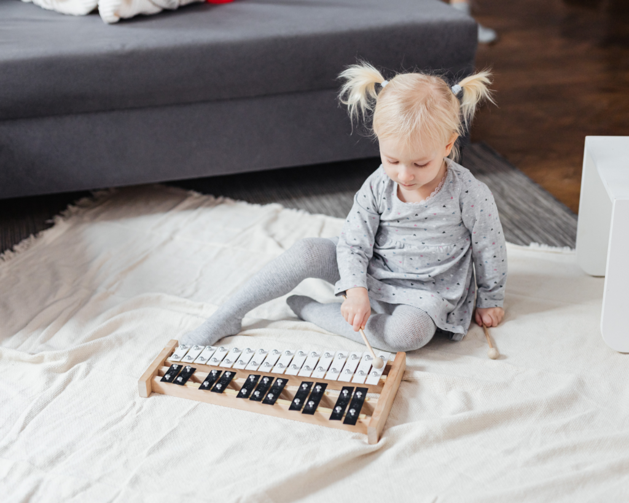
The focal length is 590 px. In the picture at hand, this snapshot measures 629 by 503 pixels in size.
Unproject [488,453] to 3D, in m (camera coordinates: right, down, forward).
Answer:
(0.24, 0.28, 0.80)

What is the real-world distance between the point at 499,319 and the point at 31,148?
1.13m

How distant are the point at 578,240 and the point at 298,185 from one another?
769 millimetres

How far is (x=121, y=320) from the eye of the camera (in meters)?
1.12

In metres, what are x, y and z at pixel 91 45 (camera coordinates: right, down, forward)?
(-0.52, -0.48, 1.37)

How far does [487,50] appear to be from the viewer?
108 inches

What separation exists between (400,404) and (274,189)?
35.5 inches

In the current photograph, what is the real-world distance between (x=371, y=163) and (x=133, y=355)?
1011 millimetres

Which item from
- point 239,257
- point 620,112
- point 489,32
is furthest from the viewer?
point 489,32

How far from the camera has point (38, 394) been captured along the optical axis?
95 centimetres

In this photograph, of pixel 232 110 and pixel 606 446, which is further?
pixel 232 110

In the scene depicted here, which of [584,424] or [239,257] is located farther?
[239,257]

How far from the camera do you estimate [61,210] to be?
1.58m

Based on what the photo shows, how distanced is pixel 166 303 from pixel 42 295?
0.90 feet

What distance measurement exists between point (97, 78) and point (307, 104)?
509 mm

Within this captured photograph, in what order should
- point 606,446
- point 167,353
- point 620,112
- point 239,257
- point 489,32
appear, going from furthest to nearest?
point 489,32 > point 620,112 > point 239,257 > point 167,353 > point 606,446

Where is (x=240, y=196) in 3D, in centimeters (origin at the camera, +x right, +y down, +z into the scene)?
(-21, -15, 164)

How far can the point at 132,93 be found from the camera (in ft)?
4.60

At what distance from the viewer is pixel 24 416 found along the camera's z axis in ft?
2.99

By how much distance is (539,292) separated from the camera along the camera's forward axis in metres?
1.15

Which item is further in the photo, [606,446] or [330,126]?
[330,126]

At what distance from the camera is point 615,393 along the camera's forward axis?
0.89m

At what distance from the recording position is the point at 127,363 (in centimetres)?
102
